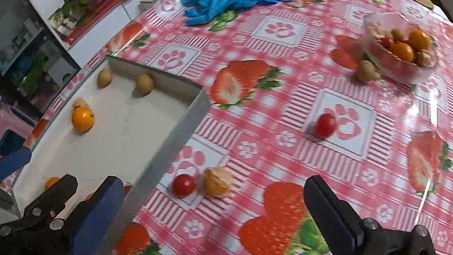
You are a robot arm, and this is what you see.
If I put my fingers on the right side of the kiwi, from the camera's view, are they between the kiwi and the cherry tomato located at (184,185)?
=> no
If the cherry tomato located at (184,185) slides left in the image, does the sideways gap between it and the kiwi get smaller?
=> no
